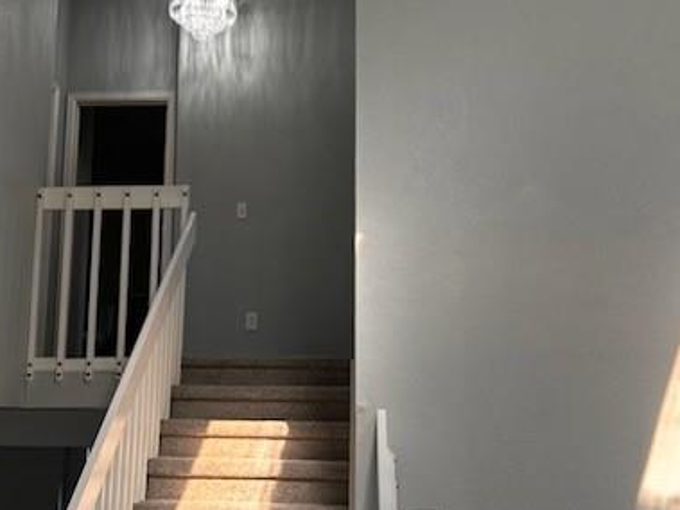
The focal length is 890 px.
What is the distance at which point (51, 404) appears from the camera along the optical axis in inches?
179

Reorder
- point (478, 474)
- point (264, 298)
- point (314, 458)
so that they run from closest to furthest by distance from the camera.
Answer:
point (478, 474) → point (314, 458) → point (264, 298)

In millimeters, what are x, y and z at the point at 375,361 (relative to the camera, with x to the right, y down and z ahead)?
(128, 386, 3206)

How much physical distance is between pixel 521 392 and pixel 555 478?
0.32m

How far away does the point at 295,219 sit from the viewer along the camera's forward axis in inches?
258

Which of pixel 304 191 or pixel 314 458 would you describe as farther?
pixel 304 191

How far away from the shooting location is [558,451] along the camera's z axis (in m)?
3.15

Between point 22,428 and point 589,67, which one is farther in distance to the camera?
point 22,428

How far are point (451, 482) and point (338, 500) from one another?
3.17 ft

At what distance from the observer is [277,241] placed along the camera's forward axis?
652 cm

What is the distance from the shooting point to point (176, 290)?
4.70m

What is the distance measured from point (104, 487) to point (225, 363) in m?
1.95

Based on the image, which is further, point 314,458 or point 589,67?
point 314,458

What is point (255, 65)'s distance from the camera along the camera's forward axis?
22.1 feet

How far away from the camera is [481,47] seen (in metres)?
3.45

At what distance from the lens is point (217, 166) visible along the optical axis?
21.7 feet

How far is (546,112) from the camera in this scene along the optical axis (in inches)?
133

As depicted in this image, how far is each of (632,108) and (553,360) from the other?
98 centimetres

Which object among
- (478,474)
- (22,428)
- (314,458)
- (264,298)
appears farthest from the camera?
(264,298)

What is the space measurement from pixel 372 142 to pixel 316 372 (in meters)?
2.06

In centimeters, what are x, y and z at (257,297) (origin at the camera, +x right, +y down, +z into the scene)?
(-61, 31, 645)

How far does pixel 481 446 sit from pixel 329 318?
10.9 ft

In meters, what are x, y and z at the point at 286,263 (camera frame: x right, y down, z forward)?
(-0.40, 0.06, 6.48)
